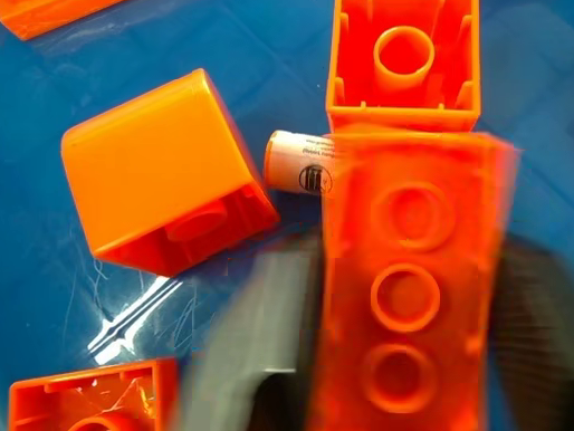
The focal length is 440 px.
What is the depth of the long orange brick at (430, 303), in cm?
7.8
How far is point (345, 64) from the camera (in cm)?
10.5
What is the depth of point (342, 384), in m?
0.077
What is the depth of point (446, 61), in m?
0.096
